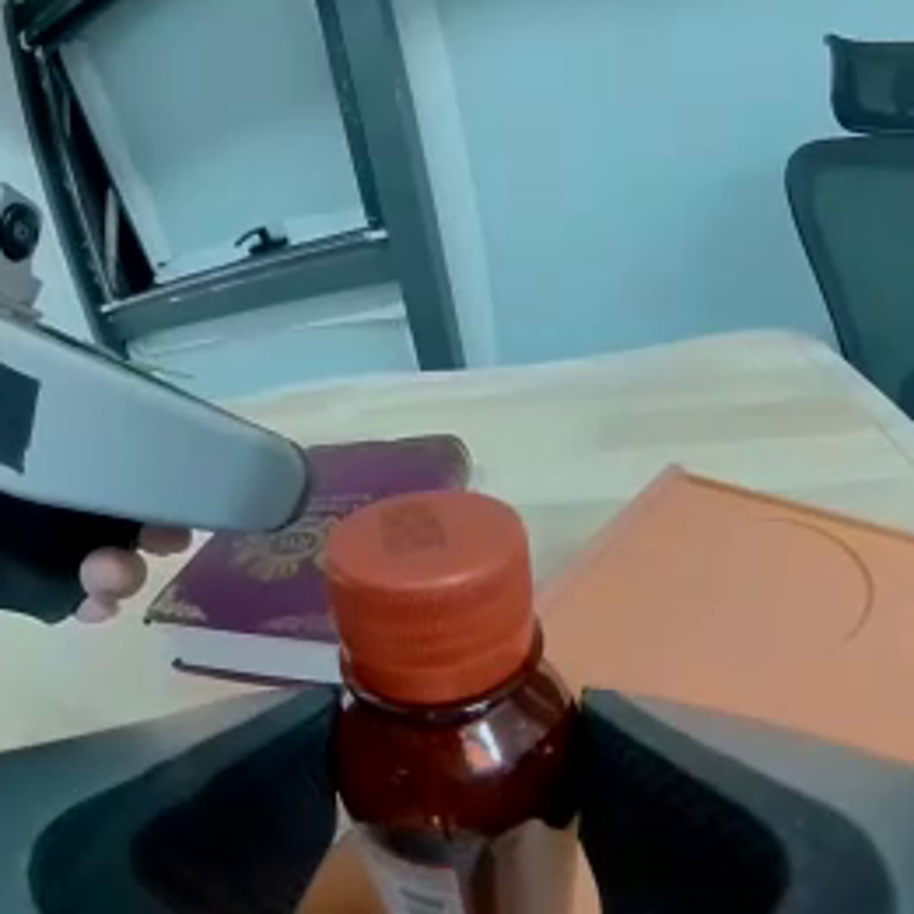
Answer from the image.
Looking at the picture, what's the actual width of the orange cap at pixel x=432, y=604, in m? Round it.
approx. 0.03 m

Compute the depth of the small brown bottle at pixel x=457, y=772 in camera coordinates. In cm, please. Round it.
approx. 9 cm

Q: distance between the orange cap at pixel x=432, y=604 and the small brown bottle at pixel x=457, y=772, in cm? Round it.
approx. 4 cm

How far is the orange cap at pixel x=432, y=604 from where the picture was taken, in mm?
approx. 80 mm

